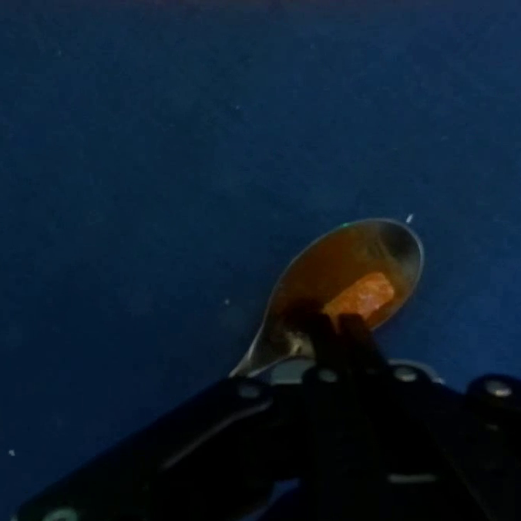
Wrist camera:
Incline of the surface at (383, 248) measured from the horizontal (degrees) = 20
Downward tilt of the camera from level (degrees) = 88
